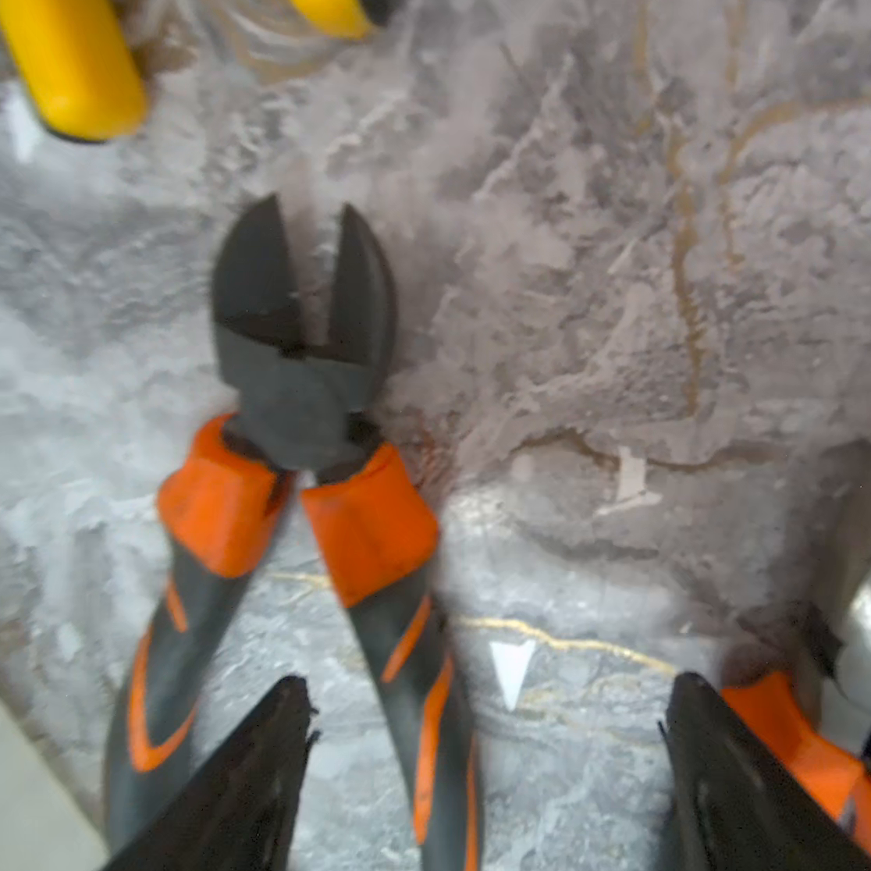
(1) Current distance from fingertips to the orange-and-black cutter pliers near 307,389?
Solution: 6.3 centimeters
